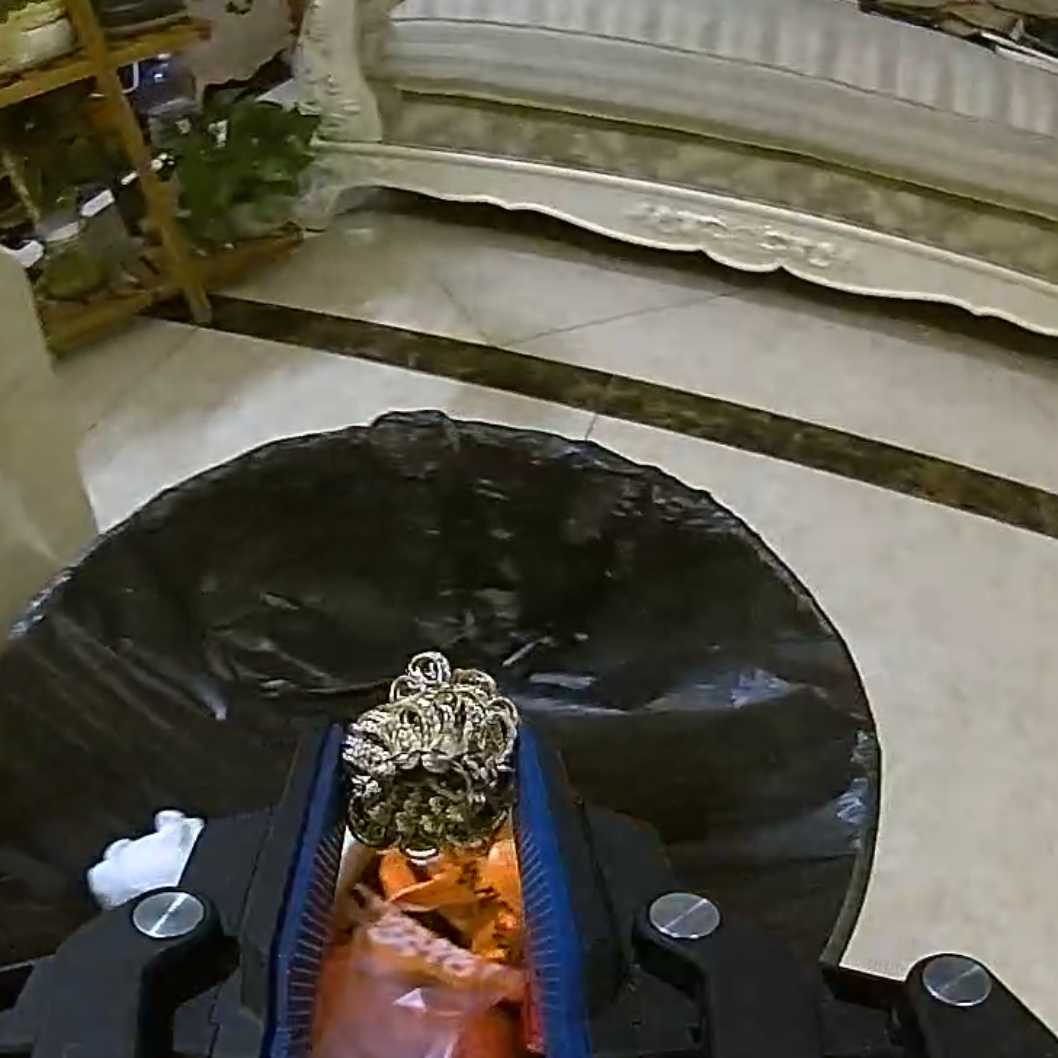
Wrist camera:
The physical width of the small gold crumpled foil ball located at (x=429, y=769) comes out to 2.2 centimetres.
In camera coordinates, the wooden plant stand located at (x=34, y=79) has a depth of 102.5 centimetres.
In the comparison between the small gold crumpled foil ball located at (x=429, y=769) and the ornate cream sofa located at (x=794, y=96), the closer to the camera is the small gold crumpled foil ball.
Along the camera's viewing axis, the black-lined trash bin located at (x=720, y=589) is 28.9 centimetres out.
